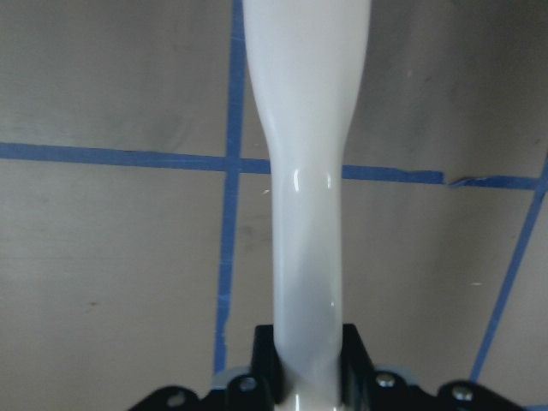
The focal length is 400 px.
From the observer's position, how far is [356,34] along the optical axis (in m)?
0.127

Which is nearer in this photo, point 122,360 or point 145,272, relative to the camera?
point 145,272

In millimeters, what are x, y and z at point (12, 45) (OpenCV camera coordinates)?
(-147, -87, 217)

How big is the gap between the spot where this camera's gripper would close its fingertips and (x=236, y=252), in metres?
0.134

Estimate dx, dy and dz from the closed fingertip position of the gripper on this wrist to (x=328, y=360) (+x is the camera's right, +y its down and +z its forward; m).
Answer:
(0.005, -0.009, -0.030)

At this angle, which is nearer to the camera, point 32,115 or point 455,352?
point 32,115

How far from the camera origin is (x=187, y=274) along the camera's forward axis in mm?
285

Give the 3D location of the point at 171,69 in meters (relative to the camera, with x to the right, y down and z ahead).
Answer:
(-0.064, -0.079, 0.234)

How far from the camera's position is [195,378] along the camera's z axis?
0.321 metres

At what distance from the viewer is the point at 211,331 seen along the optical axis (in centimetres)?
30.6

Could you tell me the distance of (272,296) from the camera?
303 mm

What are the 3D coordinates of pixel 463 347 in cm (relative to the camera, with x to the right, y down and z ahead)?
(16.5, 12.9, 35.3)

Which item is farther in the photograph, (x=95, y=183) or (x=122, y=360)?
(x=122, y=360)

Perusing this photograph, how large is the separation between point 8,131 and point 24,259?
0.281ft

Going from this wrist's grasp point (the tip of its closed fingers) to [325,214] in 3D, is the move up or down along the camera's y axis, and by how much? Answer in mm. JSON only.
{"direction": "up", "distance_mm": 56}

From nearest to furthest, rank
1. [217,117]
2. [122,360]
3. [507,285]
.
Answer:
[217,117], [122,360], [507,285]

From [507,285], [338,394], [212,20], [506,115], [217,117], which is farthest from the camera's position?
[507,285]

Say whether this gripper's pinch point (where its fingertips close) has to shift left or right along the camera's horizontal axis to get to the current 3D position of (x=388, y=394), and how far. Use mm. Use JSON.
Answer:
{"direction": "right", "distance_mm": 19}

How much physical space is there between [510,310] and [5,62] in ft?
1.361

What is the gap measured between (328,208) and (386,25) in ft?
0.548

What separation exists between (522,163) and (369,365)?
24.2cm

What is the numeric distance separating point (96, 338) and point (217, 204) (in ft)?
0.457

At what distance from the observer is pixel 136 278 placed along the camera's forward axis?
28.0 centimetres

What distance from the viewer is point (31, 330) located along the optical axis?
28.2 centimetres

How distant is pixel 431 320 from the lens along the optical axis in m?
0.335

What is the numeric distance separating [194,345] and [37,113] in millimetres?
196

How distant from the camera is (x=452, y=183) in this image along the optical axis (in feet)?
0.954
